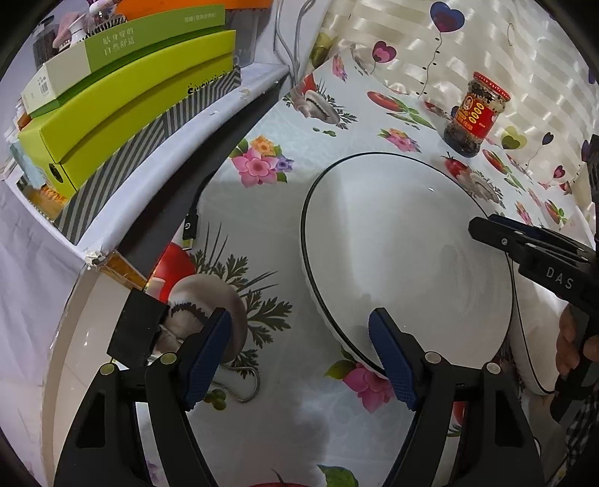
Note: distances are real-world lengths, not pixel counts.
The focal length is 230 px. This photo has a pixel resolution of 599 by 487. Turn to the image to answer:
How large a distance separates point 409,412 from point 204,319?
5.39 inches

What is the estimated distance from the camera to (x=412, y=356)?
2.82 inches

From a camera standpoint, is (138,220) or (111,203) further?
(138,220)

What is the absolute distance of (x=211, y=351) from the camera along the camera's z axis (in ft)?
0.273

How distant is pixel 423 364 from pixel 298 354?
7.0 centimetres

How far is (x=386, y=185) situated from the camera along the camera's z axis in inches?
6.56

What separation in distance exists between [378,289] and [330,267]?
0.121 feet

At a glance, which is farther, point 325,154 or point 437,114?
point 437,114

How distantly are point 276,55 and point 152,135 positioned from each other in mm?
368

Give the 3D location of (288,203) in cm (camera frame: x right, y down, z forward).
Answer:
(-0.7, -3.5, 16.6)

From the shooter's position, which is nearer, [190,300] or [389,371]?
[389,371]

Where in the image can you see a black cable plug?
[190, 234]

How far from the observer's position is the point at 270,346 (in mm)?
118

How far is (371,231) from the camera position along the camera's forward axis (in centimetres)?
15.7

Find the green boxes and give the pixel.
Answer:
(124, 109)

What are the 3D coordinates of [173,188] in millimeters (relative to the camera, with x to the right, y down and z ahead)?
(-136, -69, 220)

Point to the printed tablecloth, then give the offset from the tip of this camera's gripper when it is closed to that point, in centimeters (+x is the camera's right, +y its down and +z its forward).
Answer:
[262,210], offset (-2.5, -6.4, 3.0)

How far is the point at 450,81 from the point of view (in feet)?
0.904

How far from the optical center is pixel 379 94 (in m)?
0.319

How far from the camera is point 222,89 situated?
24.9cm
